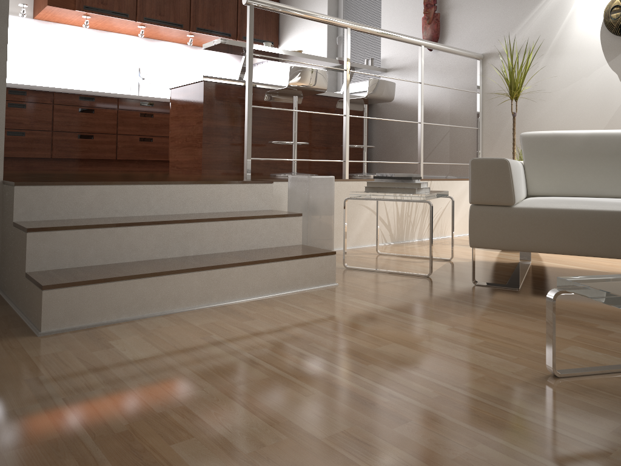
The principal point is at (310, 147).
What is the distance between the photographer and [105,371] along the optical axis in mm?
1348

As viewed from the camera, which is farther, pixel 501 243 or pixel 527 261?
pixel 527 261

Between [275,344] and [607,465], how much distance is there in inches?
34.9

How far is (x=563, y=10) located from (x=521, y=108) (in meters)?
0.78

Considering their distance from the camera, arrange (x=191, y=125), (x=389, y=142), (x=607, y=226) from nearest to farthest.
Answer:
1. (x=607, y=226)
2. (x=191, y=125)
3. (x=389, y=142)

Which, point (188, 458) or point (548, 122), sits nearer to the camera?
point (188, 458)

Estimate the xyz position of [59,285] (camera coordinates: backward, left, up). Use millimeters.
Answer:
(-1660, 784, -429)

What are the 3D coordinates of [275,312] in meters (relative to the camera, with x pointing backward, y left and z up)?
(-1.92, 0.13, -0.59)

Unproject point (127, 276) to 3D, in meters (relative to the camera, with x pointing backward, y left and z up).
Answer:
(-1.79, 0.62, -0.44)

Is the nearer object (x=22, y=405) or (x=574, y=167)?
(x=22, y=405)

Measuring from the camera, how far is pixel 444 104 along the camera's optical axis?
475 centimetres

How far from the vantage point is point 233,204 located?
8.63 ft

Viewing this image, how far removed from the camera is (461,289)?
2.32 m

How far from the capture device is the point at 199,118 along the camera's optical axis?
14.0 feet

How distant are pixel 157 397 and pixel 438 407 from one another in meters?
0.63

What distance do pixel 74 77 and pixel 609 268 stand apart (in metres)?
5.33

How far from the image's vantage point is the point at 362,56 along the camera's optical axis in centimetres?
578

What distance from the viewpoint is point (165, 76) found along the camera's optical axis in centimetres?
648

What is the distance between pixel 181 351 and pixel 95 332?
344 millimetres

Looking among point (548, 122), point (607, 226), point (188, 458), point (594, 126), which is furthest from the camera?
point (548, 122)

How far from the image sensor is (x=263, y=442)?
3.32 ft

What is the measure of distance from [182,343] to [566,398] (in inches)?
40.6

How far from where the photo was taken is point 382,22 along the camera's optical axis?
5.38 meters
